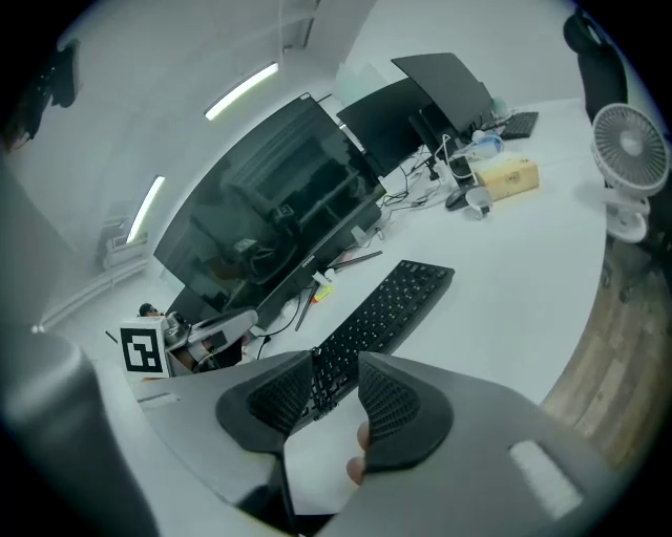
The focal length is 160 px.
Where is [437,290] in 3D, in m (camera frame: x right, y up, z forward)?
(0.143, -0.026, 0.201)

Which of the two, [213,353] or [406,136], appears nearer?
[213,353]

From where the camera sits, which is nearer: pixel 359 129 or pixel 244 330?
pixel 244 330

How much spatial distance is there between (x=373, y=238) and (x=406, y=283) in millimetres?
293

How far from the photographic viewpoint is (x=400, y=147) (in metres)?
0.638

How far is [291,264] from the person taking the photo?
0.433 metres

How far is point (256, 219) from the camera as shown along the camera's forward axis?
368mm

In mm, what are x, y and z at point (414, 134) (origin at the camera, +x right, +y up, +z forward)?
(400, 703, 614)

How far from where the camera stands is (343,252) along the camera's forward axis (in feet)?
1.860

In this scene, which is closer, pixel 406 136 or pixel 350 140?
pixel 350 140

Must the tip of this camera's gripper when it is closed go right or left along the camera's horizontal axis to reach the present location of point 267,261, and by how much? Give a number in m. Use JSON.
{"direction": "left", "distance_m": 0.180}

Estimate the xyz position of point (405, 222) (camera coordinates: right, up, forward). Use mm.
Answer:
(207, 145, 438)

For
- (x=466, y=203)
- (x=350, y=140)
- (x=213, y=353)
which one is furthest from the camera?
(x=350, y=140)

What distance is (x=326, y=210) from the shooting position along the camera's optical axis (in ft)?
1.341

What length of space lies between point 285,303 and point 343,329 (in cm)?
37.3

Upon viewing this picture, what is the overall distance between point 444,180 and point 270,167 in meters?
0.495

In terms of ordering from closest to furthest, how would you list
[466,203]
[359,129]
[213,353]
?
[213,353], [466,203], [359,129]

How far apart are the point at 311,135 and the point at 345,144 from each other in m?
0.094

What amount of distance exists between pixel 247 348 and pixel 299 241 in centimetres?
53.5

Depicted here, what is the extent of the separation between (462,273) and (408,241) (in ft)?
0.577

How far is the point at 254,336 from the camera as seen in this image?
1.983 ft

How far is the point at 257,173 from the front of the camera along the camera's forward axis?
13.04 inches

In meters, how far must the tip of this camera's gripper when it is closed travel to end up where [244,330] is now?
0.149

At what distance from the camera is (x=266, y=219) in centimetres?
37.5

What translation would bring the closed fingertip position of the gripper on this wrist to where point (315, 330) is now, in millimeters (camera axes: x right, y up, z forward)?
(-44, -95, 273)

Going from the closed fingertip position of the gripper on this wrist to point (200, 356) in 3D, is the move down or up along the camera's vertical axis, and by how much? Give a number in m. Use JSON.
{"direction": "down", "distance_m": 0.055}

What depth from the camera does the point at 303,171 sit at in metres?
0.359
